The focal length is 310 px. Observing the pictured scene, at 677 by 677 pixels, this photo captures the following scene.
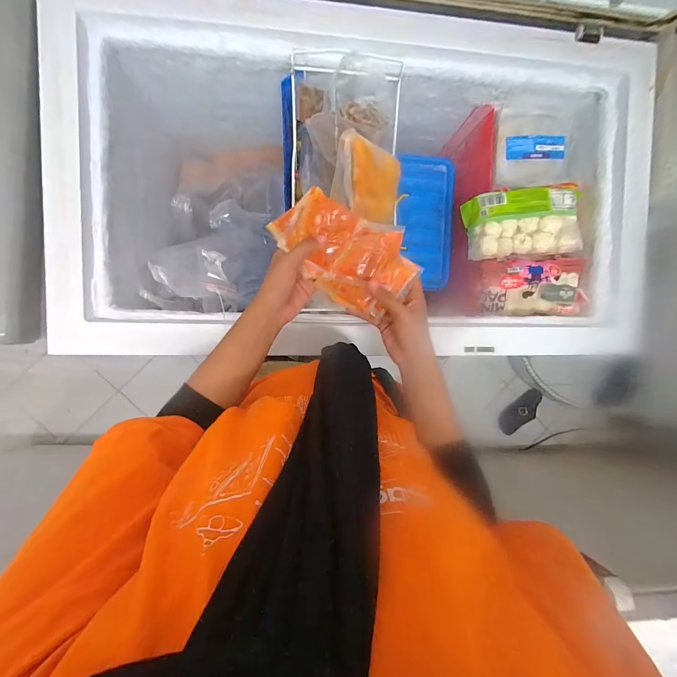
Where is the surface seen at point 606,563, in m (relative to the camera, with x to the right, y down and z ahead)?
(1.217, 1.020, 1.407)

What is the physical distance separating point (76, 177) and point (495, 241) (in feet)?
2.494

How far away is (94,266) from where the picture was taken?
53.2 cm

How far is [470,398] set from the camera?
5.103 feet

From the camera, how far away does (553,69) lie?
0.581 meters

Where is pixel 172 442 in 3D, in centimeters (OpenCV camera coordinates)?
(-15.8, 9.8, 29.5)

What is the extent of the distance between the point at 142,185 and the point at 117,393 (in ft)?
3.050

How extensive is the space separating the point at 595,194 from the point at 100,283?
3.191ft

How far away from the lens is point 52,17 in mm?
495

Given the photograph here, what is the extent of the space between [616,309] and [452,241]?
380mm

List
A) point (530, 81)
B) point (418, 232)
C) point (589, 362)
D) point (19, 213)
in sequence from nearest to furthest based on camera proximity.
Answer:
point (19, 213), point (530, 81), point (418, 232), point (589, 362)

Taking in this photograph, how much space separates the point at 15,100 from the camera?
1.600 feet

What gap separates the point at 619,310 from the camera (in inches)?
24.38

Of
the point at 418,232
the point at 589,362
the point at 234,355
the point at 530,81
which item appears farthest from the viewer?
the point at 589,362

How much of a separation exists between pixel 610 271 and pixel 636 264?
0.040 meters

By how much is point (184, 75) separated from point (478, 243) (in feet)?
2.211

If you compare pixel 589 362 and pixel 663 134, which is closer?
pixel 663 134

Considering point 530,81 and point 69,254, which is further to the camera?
point 530,81

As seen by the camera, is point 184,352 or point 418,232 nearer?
point 184,352

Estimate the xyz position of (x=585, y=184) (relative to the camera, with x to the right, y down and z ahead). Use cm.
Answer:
(52.8, -32.9, 66.4)

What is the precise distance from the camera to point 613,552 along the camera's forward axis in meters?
1.382

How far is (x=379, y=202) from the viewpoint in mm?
530

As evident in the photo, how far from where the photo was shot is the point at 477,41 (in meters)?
0.605
